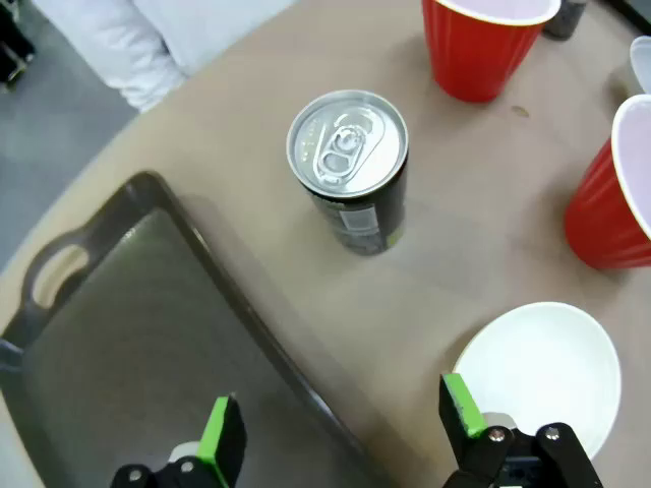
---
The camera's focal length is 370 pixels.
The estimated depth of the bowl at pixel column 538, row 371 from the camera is 8.3 in.
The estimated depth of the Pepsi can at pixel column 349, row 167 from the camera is 6.3 in.
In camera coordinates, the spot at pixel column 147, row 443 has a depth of 8.8 in.
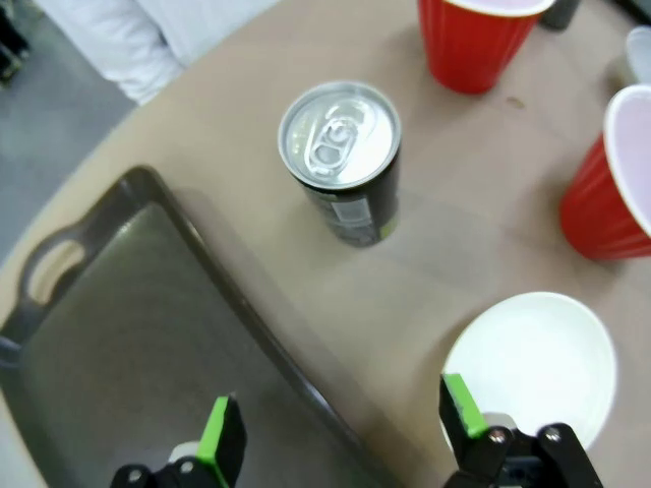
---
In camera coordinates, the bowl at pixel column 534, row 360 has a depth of 8.6 in.
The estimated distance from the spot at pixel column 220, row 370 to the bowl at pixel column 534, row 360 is 8.5 in.
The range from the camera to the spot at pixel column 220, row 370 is 9.3 in.
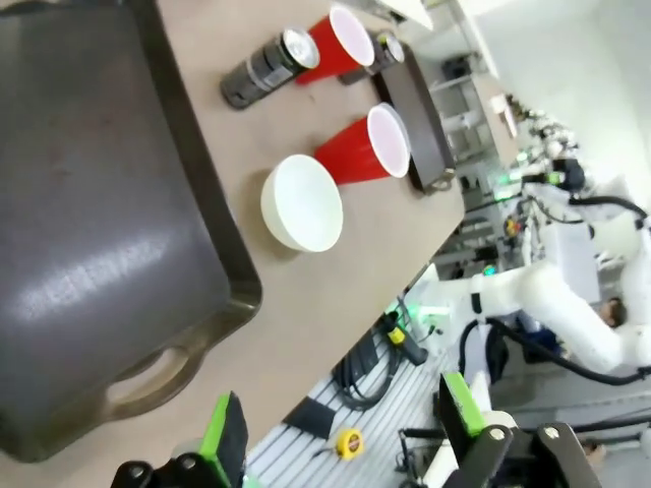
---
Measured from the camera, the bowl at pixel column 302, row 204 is 16.1 in away.
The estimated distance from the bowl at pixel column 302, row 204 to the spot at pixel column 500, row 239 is 110.2 in.
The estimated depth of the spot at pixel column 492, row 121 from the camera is 80.6 in.
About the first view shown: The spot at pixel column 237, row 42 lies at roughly 11.8 in from the camera.
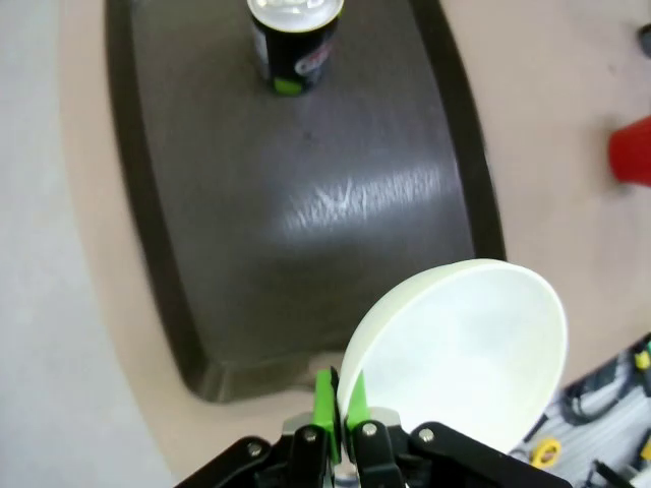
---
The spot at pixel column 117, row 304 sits 10.7 in from the camera.
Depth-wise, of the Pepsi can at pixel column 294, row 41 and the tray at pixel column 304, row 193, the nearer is the Pepsi can.
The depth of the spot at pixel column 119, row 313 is 10.7 in.
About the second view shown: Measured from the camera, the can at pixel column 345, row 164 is 6.3 in away.
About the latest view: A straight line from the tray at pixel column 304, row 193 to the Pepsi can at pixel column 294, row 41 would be 4.9 in long.
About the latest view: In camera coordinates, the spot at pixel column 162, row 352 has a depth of 11.0 in.
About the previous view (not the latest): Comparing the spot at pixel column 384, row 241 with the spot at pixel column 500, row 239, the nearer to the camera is the spot at pixel column 384, row 241.
